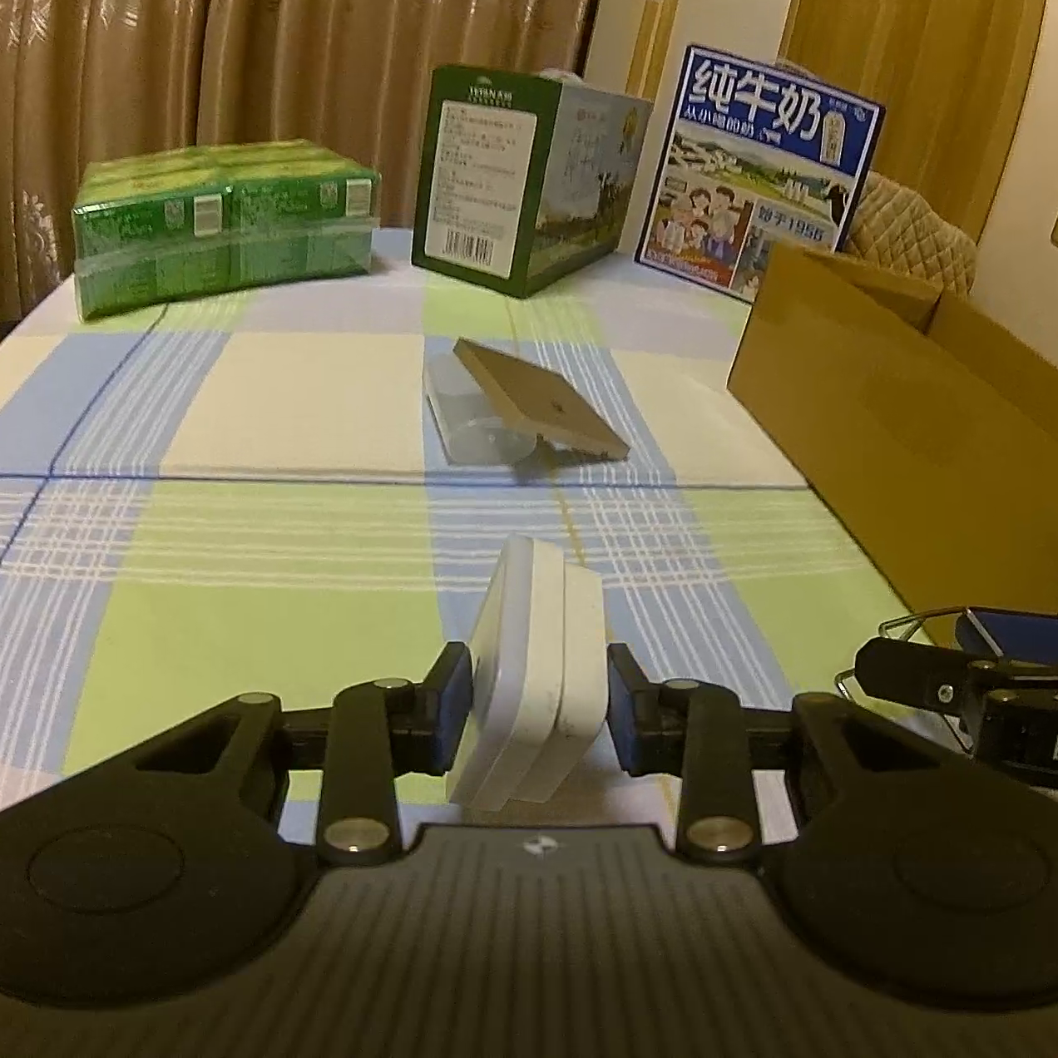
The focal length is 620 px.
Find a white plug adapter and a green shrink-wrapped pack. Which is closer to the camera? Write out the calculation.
White plug adapter: pixel (535, 675), depth ≈ 12.8 cm
Green shrink-wrapped pack: pixel (222, 225), depth ≈ 40.9 cm
Depths: 12.8 < 40.9
Closer to the camera: white plug adapter
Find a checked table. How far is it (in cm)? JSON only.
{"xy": [222, 576], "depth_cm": 24.4}
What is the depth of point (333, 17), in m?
1.02
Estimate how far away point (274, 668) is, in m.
0.21
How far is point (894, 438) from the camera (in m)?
0.31
